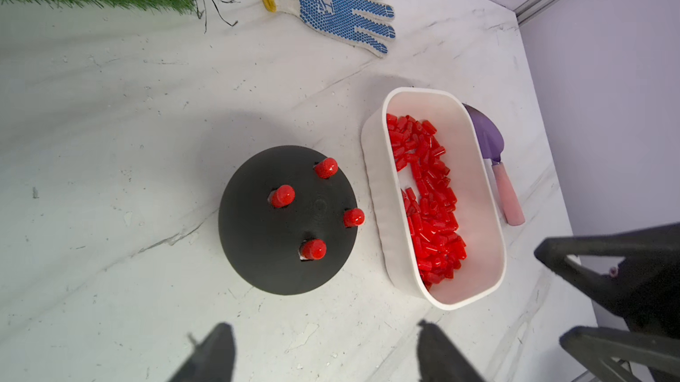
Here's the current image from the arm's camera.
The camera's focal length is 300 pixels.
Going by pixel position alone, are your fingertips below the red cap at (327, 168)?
yes

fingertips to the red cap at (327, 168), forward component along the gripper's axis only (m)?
around 0.132 meters

